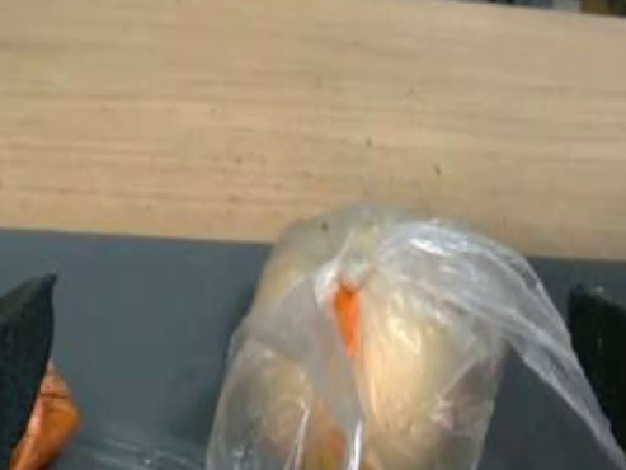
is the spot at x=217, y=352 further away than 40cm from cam no
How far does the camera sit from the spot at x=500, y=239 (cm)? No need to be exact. ~31cm
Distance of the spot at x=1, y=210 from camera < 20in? yes
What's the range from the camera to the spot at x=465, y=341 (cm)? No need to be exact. ~19cm
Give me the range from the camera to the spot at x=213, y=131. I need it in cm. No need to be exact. ~33cm
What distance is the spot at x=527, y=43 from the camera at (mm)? ~470mm
